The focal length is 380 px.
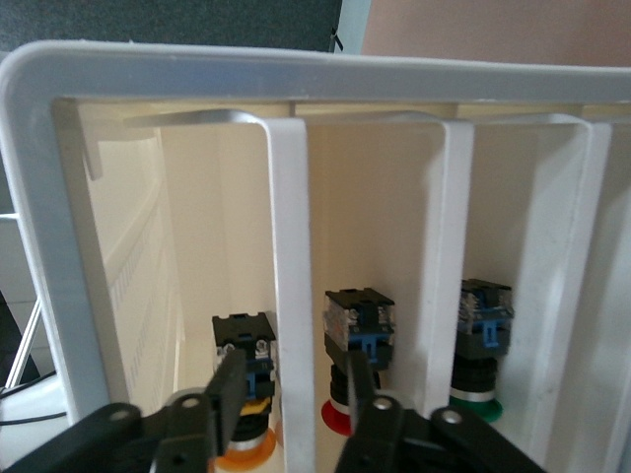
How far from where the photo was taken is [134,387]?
0.17 metres

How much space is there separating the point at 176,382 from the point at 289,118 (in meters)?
0.34

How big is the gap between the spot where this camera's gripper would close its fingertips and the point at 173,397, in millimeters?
56

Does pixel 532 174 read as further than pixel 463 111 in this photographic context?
Yes

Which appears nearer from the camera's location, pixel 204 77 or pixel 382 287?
pixel 204 77

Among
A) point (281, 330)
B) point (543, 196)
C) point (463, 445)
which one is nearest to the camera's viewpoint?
point (463, 445)

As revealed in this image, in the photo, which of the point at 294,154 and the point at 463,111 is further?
the point at 463,111

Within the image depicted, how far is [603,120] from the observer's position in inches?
6.17

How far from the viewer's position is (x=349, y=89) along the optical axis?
0.373 feet

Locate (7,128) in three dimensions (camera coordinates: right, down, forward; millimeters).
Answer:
(-75, -27, 91)

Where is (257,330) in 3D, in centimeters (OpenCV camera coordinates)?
(-3.2, 4.7, 19.8)

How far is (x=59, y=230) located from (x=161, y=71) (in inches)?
1.96

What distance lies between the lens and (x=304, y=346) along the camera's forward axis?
0.437 feet

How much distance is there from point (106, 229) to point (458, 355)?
0.19m

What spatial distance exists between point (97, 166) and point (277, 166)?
0.198ft

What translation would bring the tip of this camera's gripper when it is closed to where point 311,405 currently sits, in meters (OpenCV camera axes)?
(0.008, -0.001, -0.023)

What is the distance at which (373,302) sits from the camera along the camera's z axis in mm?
207

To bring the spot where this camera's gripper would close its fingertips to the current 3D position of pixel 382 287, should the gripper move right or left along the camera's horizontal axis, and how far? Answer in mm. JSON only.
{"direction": "right", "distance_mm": 45}

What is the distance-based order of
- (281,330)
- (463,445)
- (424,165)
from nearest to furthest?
(463,445) < (281,330) < (424,165)

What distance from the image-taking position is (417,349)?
175 mm

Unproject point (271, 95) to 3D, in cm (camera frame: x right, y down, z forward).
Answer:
(-1.3, -4.1, 10.8)

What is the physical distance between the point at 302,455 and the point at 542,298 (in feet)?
0.45

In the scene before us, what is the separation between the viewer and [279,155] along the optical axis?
0.11 m

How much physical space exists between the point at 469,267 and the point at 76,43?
0.717ft

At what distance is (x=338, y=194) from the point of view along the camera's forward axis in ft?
0.83

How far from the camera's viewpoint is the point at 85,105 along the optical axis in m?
0.11

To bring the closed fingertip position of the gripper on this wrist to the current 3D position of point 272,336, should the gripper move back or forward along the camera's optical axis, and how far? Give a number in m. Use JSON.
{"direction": "forward", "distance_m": 0.028}
